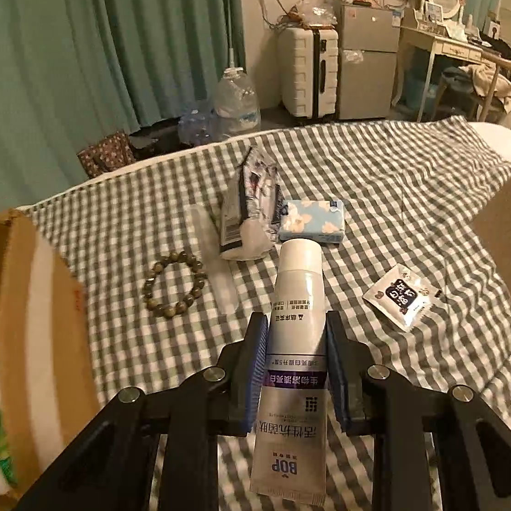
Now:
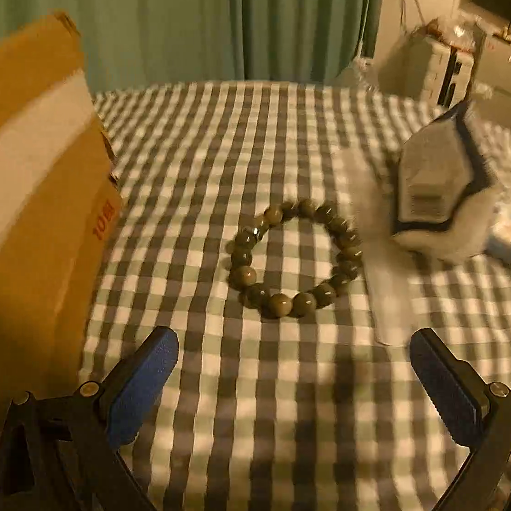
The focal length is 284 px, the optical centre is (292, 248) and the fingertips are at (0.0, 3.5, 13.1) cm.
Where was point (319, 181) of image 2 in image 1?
[178, 236]
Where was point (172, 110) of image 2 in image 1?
[86, 211]
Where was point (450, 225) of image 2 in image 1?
[242, 242]
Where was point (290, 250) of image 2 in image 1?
[170, 282]
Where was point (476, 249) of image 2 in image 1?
[264, 248]
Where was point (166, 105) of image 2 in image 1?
[81, 207]
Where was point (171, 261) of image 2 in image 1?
[118, 308]
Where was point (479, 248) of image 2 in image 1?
[271, 245]
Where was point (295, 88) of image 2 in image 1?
[155, 166]
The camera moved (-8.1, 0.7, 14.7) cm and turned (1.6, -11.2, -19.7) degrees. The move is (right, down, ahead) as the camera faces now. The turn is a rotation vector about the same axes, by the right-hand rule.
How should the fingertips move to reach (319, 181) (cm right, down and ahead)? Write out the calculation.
Match in image 1: (178, 236)
Lens distortion: too large to triangulate
Depth by eye ≈ 19.8 cm
Right of the camera = (x - centre x) × depth / focal length = (319 - 292) × 19.8 / 284 = 1.9 cm
Down from the camera = (y - centre y) × depth / focal length = (181 - 248) × 19.8 / 284 = -4.7 cm
From the fingertips = (right, down, depth) - fingertips = (1.9, -4.7, 19.8) - (0.0, 3.5, 13.1) = (1.9, -8.2, 6.7) cm
Would closing now pinch that exact spot? no
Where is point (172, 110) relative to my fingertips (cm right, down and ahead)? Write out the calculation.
Match in image 1: (86, 211)
Lens distortion: too large to triangulate
Depth by eye ≈ 25.1 cm
Right of the camera ≈ -12.4 cm
Down from the camera ≈ -14.3 cm
From the fingertips = (right, down, depth) - fingertips = (-12.4, -14.3, 25.1) - (0.0, 3.5, 13.1) = (-12.4, -17.8, 12.0) cm
Would closing now pinch that exact spot? no
